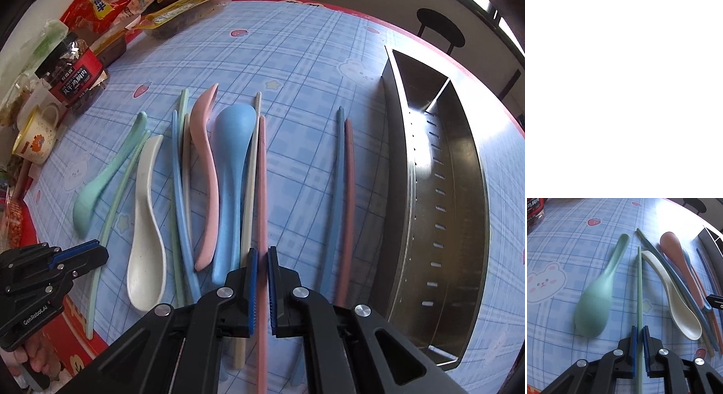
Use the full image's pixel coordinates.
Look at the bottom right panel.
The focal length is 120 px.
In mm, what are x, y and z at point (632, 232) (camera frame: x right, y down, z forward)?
(11, -117, 190)

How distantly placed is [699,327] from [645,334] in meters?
0.081

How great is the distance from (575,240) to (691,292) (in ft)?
0.656

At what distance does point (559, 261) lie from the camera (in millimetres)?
137

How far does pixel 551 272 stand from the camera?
0.422ft

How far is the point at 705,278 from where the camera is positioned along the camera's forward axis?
196 mm

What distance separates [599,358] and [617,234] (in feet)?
0.599

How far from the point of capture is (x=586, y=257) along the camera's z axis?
5.83 inches

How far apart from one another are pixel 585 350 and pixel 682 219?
1.389ft

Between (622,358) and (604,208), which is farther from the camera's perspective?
(604,208)

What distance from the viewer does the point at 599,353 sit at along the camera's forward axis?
10.9 cm

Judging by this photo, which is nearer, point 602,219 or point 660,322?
point 660,322

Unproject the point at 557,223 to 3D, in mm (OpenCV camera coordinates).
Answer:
(-132, -138, 162)

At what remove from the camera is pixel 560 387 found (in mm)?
41

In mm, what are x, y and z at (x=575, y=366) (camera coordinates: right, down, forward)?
(-32, 43, 58)

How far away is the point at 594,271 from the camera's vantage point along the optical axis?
5.64 inches

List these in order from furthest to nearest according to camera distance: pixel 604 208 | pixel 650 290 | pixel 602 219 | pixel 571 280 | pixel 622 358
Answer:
pixel 604 208 → pixel 602 219 → pixel 650 290 → pixel 571 280 → pixel 622 358

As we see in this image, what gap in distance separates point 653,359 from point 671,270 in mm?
134

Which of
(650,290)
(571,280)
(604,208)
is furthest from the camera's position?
(604,208)

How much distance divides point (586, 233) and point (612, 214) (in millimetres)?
85

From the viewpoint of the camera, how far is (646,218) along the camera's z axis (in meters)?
0.224

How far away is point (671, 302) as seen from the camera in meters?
0.136
